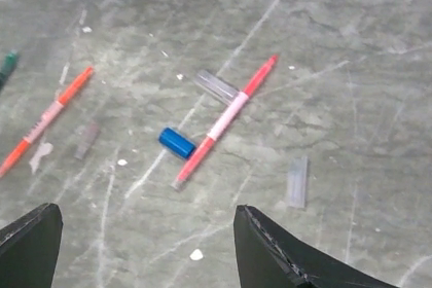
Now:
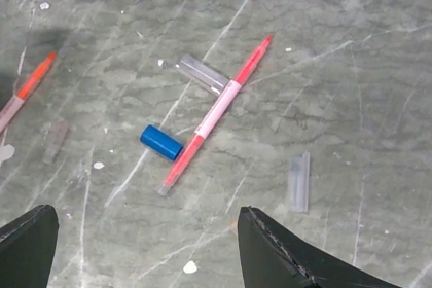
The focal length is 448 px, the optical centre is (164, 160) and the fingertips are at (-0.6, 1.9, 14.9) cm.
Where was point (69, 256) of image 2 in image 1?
[90, 241]
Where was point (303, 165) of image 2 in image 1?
[301, 167]
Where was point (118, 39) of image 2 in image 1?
[146, 57]
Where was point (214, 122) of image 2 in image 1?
[223, 128]
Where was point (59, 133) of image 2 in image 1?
[90, 133]
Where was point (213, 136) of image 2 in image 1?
[222, 139]
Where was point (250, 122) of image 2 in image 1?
[255, 129]
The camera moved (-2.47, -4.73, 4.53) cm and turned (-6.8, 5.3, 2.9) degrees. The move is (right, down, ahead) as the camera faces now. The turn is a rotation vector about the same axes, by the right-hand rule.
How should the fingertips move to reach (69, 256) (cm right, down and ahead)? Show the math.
Match in image 1: (90, 241)
Lens distortion: small
Corrected for the turn = (90, 241) rotated by (6.8, -5.3, -2.9) degrees = (51, 193)
Shift in y = 193 - 256 = -63 px
Pixels from centre = 193 - 160 = 33 px
Depth = (focal length · move down - pixels from centre · move ahead) / shift = (448 · (-4.73) - 33 · 4.53) / (-63) = (-2119.04 - 149.49) / (-63) = -2268.53 / (-63) = 36.0 cm
Right of the camera = (x - centre x) · depth / focal length = (69 - 164) · 36.0 / 448 = -7.6 cm
Down from the camera = (y - centre y) · depth / focal length = (256 - 160) · 36.0 / 448 = 7.7 cm
Offset = (right, down, depth) - fingertips = (-7.6, 7.7, 36.0) - (-0.6, 1.9, 14.9) = (-7.0, 5.8, 21.1) cm
If I closed now, would that point be between the fingertips? no
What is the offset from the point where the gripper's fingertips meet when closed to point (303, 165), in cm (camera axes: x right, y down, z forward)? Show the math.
Match in image 1: (301, 167)
Lens distortion: small
Corrected for the turn = (301, 167) rotated by (6.8, -5.3, -2.9) degrees = (256, 108)
Shift in y = 108 - 165 = -57 px
Pixels from centre = 108 - 160 = -52 px
Depth = (focal length · move down - pixels from centre · move ahead) / shift = (448 · (-4.73) - (-52) · 4.53) / (-57) = (-2119.04 - (-235.56)) / (-57) = -1883.48 / (-57) = 33.0 cm
Right of the camera = (x - centre x) · depth / focal length = (303 - 164) · 33.0 / 448 = 10.2 cm
Down from the camera = (y - centre y) · depth / focal length = (165 - 160) · 33.0 / 448 = 0.4 cm
Offset = (right, down, depth) - fingertips = (10.2, 0.4, 33.0) - (-0.6, 1.9, 14.9) = (10.8, -1.5, 18.1) cm
If I closed now, would that point be between the fingertips? no
